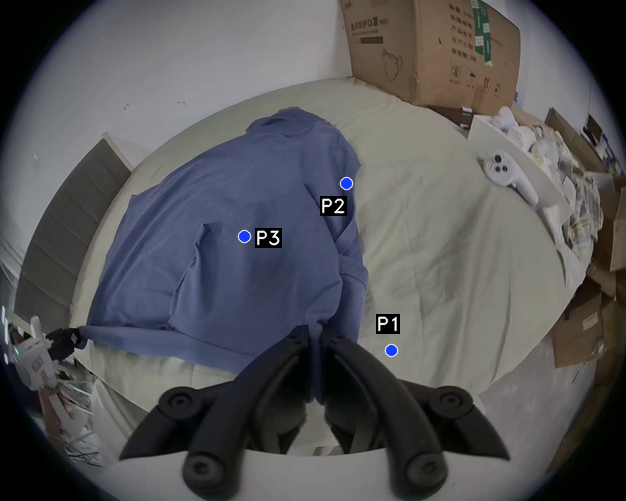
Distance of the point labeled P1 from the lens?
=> Depth: 13.5 centimeters.
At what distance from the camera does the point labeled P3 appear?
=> 20.9 centimeters, roughly.
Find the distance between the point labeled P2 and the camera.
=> It's about 22.7 centimeters away.
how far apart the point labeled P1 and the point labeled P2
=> ~19.7 centimeters
